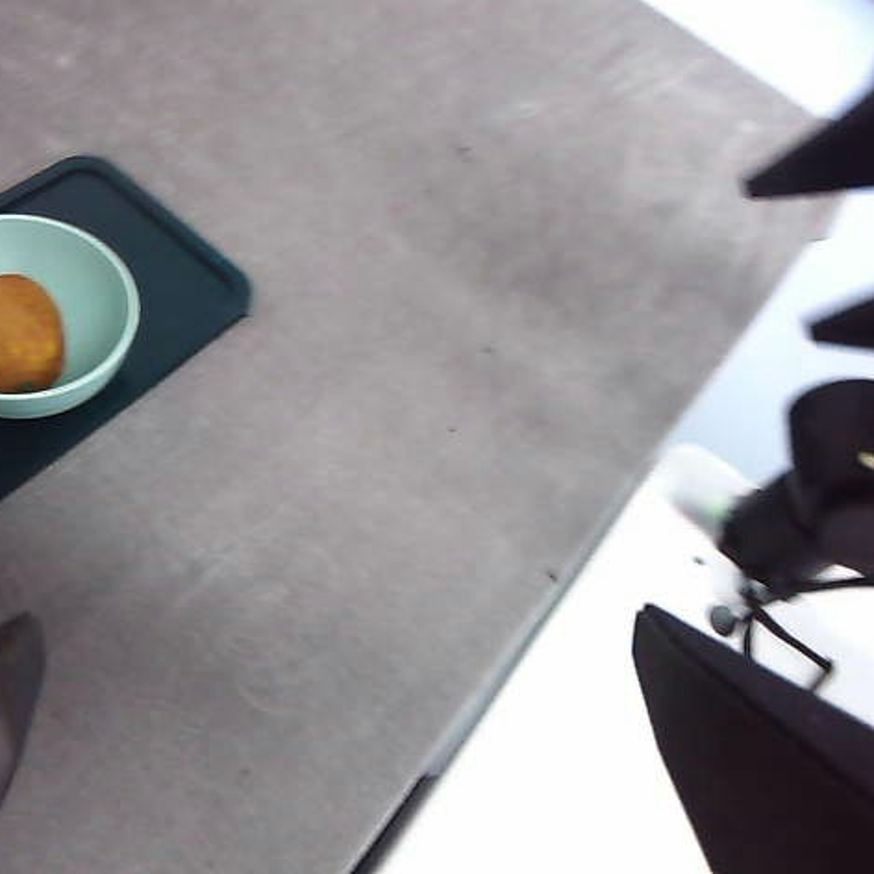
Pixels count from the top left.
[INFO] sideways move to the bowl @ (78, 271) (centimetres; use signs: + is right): -15
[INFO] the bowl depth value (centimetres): 49
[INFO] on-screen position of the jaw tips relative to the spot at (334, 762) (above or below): above
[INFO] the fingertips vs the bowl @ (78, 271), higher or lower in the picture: lower
